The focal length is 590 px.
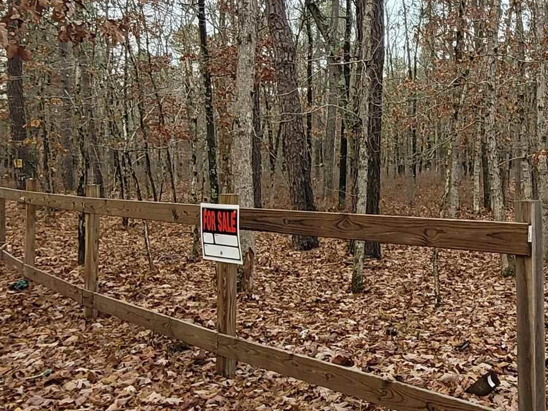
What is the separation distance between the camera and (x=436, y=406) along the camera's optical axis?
346cm

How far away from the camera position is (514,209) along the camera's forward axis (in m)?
3.15

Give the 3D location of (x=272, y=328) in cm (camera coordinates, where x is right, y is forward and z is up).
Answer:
(11, 679, -129)

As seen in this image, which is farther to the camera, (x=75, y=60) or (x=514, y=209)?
(x=75, y=60)

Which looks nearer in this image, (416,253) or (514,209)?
(514,209)

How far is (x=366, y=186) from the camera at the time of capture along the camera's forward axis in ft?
28.9

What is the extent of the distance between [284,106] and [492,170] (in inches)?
159

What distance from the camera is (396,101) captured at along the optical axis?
2474cm

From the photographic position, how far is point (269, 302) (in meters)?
7.86

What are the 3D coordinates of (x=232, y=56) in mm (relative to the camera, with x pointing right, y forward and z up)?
(-756, 14901, 3575)

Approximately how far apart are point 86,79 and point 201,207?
1214 cm

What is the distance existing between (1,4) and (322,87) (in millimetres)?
17831

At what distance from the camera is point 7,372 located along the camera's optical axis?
6.11 metres

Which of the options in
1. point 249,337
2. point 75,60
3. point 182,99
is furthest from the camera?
point 182,99

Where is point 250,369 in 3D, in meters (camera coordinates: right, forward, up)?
(-0.09, 5.52, -1.39)

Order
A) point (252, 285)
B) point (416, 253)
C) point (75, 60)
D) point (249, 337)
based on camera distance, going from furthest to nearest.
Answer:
point (75, 60) → point (416, 253) → point (252, 285) → point (249, 337)

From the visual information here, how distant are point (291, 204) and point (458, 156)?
5188mm

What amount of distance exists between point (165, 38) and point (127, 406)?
649 inches

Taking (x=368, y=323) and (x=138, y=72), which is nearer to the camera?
(x=368, y=323)

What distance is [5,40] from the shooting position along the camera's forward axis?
6.03 m

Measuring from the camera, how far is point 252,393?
5.02 metres

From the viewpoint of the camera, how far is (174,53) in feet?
77.6

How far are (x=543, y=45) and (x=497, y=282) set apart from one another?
4164 mm
